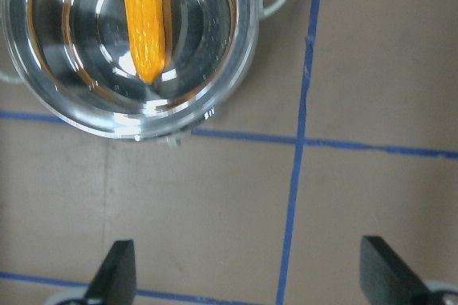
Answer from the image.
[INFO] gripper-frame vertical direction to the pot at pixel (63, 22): up
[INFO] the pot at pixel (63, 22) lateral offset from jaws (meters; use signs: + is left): +0.178
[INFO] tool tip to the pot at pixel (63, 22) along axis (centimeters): 25.1
